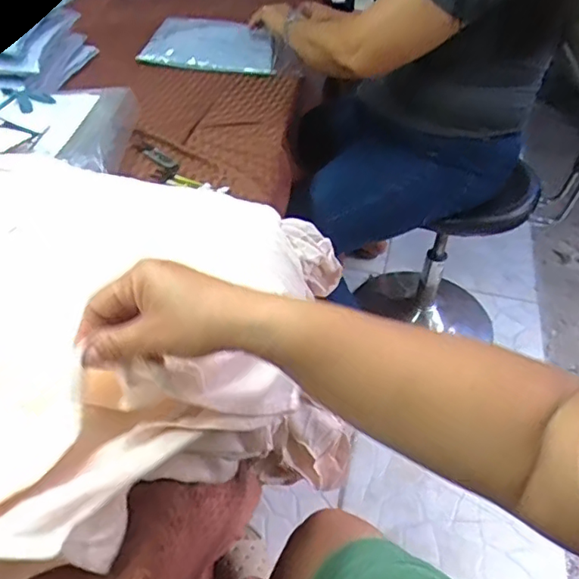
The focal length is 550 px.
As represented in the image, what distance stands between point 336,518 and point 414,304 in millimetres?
892

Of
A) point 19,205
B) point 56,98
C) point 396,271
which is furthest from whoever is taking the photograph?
point 396,271

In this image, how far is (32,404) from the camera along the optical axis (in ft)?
1.333

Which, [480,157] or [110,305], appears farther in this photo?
[480,157]

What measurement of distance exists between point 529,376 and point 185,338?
0.205 metres

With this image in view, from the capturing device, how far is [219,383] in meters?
0.427

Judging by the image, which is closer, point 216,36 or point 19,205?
point 19,205

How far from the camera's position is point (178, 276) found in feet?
1.116

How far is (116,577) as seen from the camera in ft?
1.189

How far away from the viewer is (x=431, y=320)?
146.2cm

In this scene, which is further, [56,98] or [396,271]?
[396,271]

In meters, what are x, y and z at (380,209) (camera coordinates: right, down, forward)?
(0.176, -0.155, 1.073)

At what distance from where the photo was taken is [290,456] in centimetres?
60.6

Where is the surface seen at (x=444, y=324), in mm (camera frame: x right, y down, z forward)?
(424, 95, 1515)

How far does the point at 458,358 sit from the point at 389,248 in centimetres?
131.7

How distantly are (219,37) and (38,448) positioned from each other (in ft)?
3.005

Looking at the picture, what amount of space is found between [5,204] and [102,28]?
716mm

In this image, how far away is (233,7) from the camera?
131.8cm

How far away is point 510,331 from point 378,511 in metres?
0.677

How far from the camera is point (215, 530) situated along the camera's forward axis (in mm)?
610

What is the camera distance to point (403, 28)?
0.804 m

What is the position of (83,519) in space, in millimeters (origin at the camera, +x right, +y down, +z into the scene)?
(-127, 142, 341)

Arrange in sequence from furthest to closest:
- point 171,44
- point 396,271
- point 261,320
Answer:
point 396,271 > point 171,44 > point 261,320
